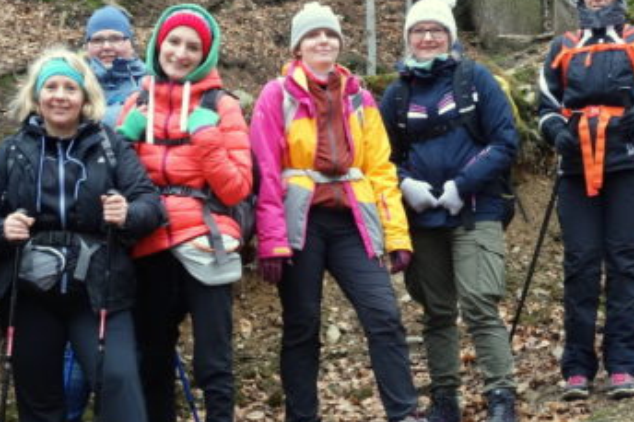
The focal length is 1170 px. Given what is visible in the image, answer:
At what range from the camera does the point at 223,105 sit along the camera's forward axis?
18.4ft

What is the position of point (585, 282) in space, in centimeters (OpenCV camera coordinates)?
(148, 40, 646)

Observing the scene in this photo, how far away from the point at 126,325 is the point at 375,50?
31.8ft

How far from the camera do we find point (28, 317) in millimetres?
5315

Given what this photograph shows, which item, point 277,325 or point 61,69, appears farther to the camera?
point 277,325

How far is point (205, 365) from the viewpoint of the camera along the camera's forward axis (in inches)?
218

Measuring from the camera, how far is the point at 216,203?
18.3 feet

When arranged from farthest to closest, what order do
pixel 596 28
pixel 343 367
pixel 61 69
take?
1. pixel 343 367
2. pixel 596 28
3. pixel 61 69

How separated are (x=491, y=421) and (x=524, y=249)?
3.18 metres

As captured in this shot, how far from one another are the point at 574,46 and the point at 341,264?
1.85 metres

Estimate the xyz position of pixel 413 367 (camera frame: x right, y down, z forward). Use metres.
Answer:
(0.65, 1.05, 7.84)

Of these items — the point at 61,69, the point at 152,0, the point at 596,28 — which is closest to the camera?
the point at 61,69

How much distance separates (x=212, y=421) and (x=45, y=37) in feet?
28.8

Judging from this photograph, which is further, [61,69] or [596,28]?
[596,28]

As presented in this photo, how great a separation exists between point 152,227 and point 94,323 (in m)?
0.51

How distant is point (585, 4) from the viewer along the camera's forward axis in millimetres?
6464

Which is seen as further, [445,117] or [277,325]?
[277,325]

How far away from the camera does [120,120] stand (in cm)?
573

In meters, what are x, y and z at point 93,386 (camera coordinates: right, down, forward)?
(-0.99, 0.77, 5.22)

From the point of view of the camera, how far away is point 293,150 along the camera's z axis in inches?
232

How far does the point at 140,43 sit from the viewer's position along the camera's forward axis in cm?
1313

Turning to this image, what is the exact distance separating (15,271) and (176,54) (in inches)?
49.7

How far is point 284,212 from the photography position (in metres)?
5.82
